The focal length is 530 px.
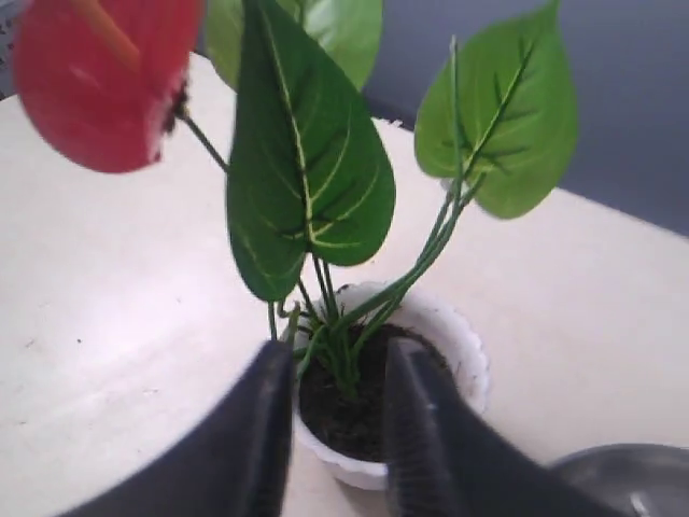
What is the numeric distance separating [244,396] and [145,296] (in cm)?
42.3

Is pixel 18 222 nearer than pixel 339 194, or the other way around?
pixel 339 194

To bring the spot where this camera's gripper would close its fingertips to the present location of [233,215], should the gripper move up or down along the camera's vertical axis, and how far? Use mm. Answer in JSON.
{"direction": "up", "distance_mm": 39}

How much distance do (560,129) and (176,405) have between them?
1.066ft

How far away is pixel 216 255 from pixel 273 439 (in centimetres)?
44.6

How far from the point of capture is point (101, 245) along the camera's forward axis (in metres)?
0.534

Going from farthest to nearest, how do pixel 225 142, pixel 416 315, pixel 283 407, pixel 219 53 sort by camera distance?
pixel 225 142, pixel 416 315, pixel 219 53, pixel 283 407

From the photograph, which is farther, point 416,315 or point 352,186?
point 416,315

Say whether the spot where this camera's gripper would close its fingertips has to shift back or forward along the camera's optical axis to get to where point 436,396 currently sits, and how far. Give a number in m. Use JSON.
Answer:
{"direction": "back", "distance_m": 0.030}

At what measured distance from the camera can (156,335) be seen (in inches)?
17.64

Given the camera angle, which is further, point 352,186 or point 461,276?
point 461,276

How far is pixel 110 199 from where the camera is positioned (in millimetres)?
587

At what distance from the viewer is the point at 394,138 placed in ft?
2.085

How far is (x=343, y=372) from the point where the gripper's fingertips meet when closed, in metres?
0.218

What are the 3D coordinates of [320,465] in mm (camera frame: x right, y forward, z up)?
(-16, 362, -154)

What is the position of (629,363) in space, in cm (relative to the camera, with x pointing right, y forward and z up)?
(21.6, 40.5, -9.4)

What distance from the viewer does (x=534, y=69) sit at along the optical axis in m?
0.231

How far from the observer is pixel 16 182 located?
62.4 cm

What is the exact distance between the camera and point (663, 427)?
1.205ft

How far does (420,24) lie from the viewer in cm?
82.1

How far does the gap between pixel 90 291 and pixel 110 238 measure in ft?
0.232

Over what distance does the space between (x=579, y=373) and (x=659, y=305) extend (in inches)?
4.06

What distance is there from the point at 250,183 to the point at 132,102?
1.75 inches

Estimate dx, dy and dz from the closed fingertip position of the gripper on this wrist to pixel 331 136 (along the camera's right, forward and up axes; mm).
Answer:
(-4, 69, 68)

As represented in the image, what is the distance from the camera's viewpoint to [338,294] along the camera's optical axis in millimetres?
343

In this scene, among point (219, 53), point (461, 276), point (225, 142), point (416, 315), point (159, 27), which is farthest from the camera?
point (225, 142)

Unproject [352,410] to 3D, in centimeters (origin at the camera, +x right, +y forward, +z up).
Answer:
(0.6, 33.1, -10.7)
